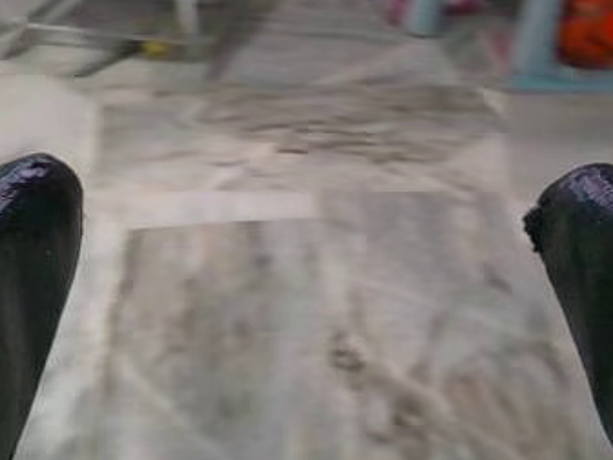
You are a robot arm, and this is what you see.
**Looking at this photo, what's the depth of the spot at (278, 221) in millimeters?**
1186 millimeters.

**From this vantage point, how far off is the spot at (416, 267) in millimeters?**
1139 millimeters.

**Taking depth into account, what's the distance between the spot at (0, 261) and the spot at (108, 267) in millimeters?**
1063 millimeters.

